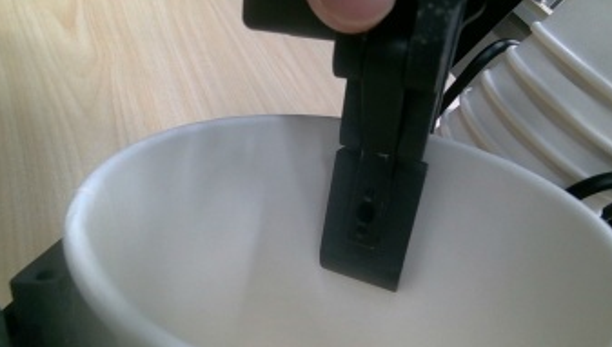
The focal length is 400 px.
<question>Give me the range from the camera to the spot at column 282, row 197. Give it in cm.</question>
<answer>10.0</answer>
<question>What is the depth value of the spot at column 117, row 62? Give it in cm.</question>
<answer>24.0</answer>
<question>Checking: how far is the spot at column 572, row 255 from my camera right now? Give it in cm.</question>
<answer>7.2</answer>
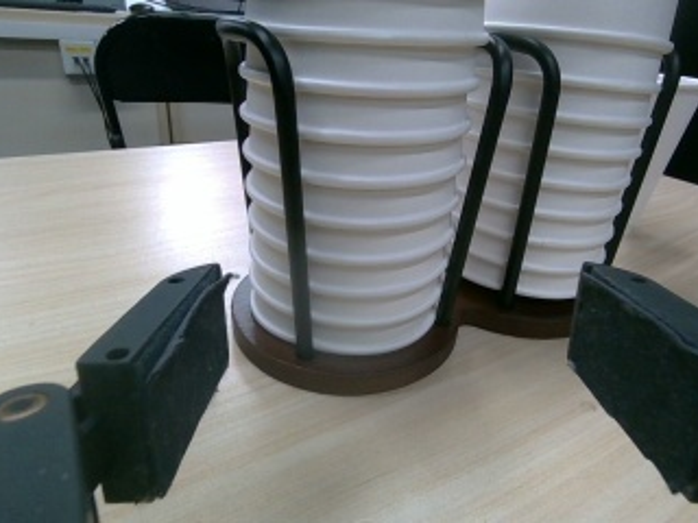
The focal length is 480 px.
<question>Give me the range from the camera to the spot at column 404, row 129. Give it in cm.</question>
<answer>15.0</answer>
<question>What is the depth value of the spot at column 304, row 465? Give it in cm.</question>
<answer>15.8</answer>
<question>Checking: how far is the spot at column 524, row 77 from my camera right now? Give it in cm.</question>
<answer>19.0</answer>
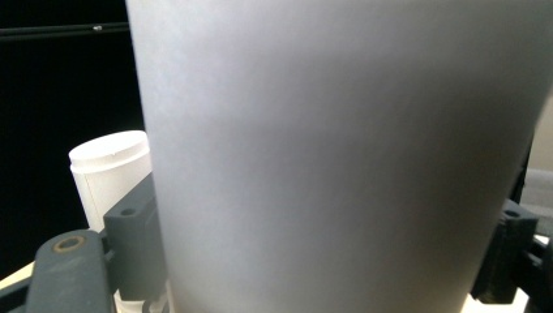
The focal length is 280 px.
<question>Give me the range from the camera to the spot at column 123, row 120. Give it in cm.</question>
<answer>129.7</answer>
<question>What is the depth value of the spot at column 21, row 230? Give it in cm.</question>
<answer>97.2</answer>
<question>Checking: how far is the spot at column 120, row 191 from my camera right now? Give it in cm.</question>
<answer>21.9</answer>
